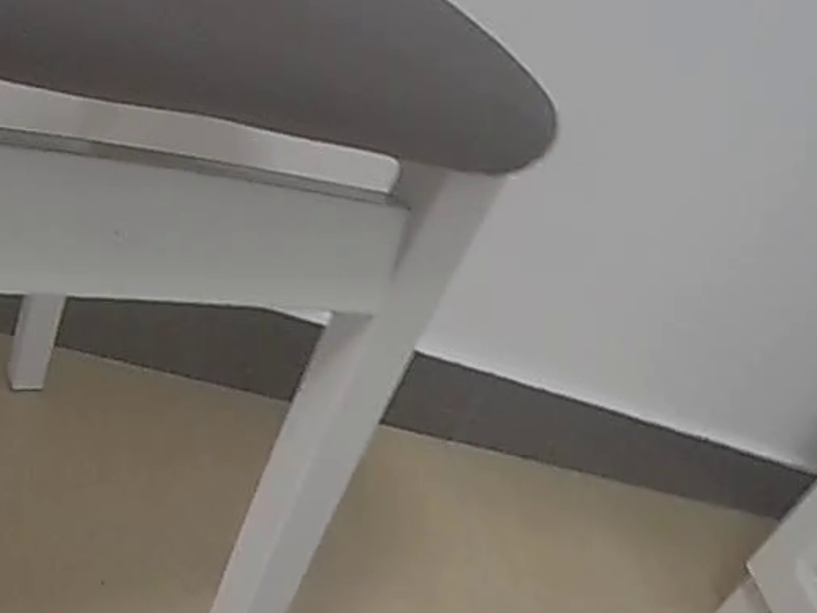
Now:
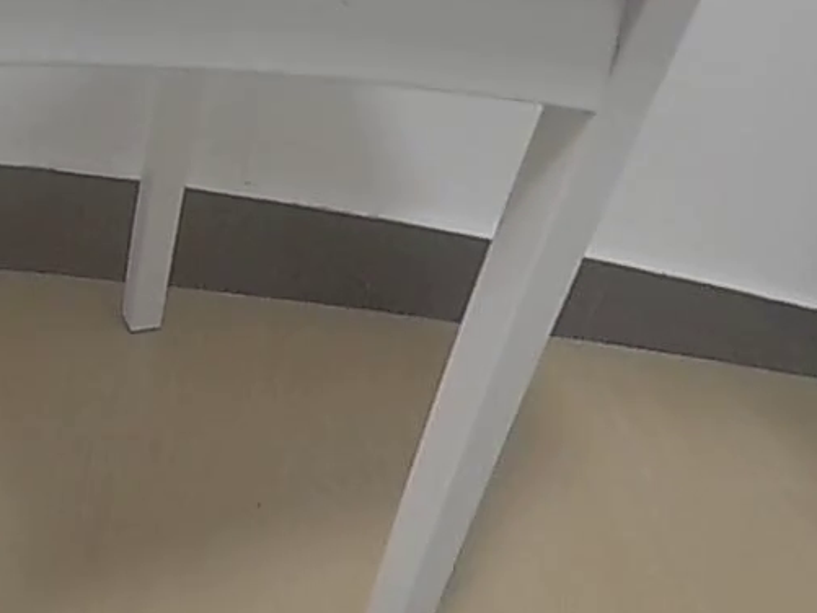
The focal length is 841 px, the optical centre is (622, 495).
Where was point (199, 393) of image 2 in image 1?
[67, 462]
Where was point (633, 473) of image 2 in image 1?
[479, 583]
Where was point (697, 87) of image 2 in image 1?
[586, 218]
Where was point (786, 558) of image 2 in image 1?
out of view
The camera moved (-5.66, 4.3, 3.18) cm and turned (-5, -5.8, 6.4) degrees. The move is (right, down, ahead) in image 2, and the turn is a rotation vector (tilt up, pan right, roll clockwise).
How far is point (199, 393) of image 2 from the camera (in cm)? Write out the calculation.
Same point in image 1: (67, 462)
Lens distortion: too large to triangulate
Depth ≈ 58.7 cm
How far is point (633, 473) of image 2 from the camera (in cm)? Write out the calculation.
Same point in image 1: (479, 583)
Lens distortion: small
With the camera's turn undone = (479, 583) rotated by (5, 5.8, -6.4) degrees = (572, 519)
Shift in x = 572 - 633 = -61 px
Pixels from centre = 572 - 622 = -50 px
Depth = (focal length * move right - pixels from centre * move ahead) / shift = (841 * (-5.66) - (-50) * 3.18) / (-61) = (-4760.06 - (-159)) / (-61) = -4601.06 / (-61) = 75.4 cm
